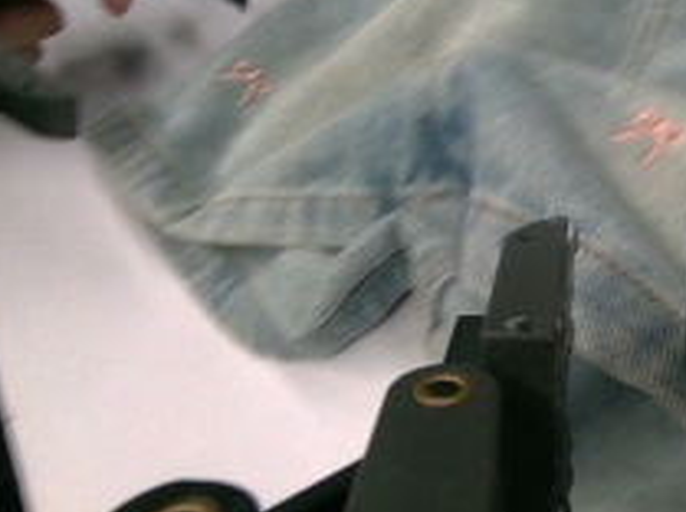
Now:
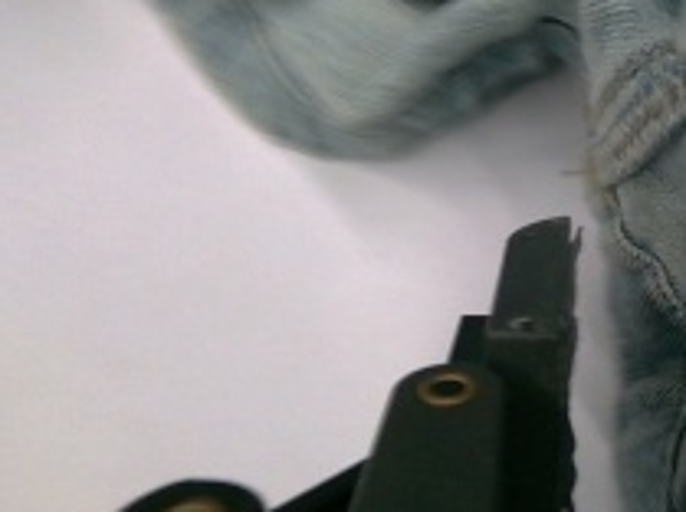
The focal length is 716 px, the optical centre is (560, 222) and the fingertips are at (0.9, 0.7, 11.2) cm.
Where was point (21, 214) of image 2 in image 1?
[90, 428]
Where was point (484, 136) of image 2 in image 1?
[392, 331]
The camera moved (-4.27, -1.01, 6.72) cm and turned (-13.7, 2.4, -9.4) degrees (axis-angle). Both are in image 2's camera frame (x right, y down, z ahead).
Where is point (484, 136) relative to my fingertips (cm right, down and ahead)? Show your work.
Match in image 1: (392, 331)
Lens distortion: small
With the camera's turn undone = (392, 331) rotated by (13.7, -2.4, 9.4) degrees = (359, 128)
Shift in x = 359 - 484 = -125 px
Pixels from centre = 359 - 560 = -201 px
Depth = (focal length × move right - pixels from centre × move ahead) / shift = (716 × (-4.27) - (-201) × 6.72) / (-125) = (-3057.32 - (-1350.72)) / (-125) = -1706.6 / (-125) = 13.7 cm
Right of the camera = (x - centre x) × depth / focal length = (484 - 560) × 13.7 / 716 = -1.5 cm
Down from the camera = (y - centre y) × depth / focal length = (136 - 222) × 13.7 / 716 = -1.6 cm
Offset = (right, down, depth) - fingertips = (-1.5, -1.6, 13.7) - (0.9, 0.7, 11.2) = (-2.4, -2.3, 2.5) cm
If I closed now, would that point be between the fingertips? no
